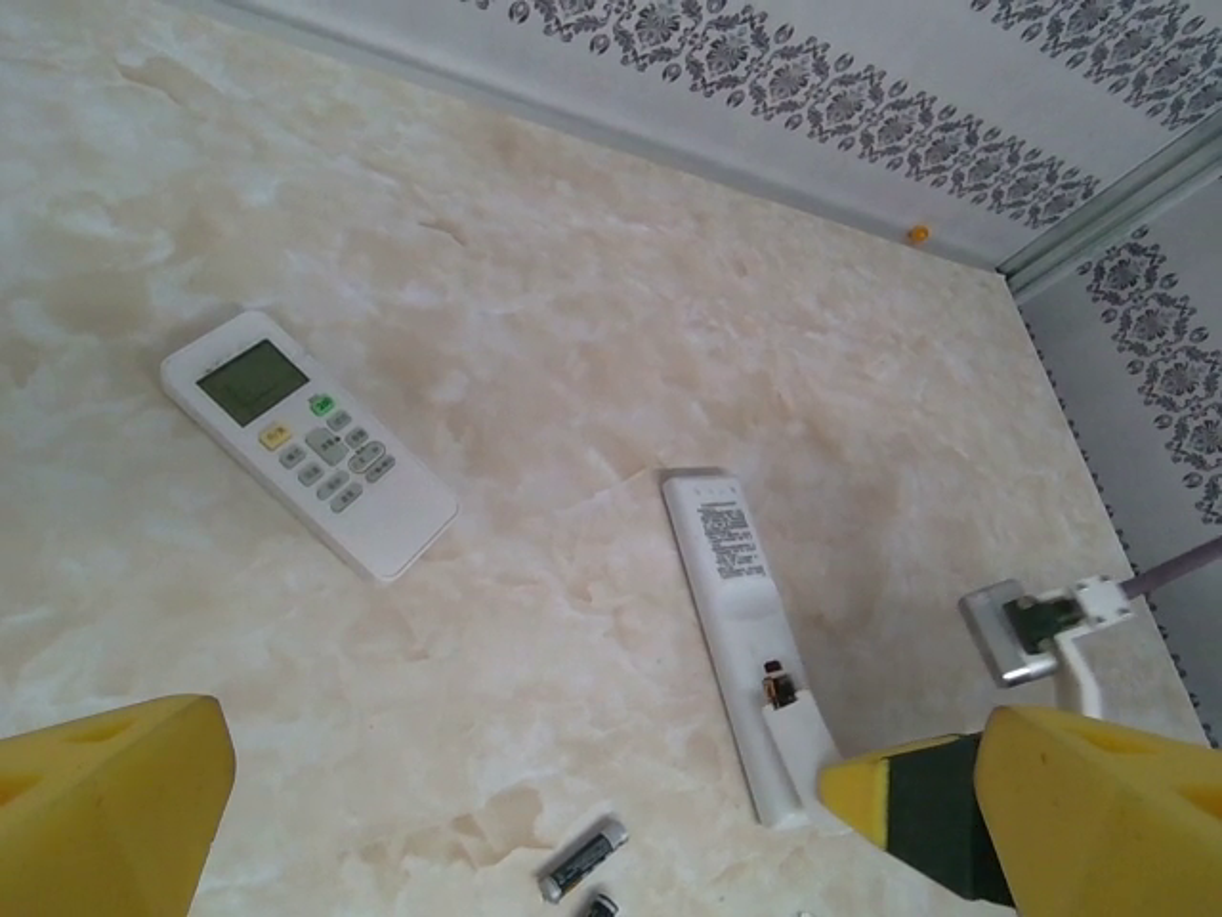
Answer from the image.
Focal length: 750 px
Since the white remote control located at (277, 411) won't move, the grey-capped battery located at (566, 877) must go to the left in the image to meet it.
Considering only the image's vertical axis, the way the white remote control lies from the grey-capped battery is up.
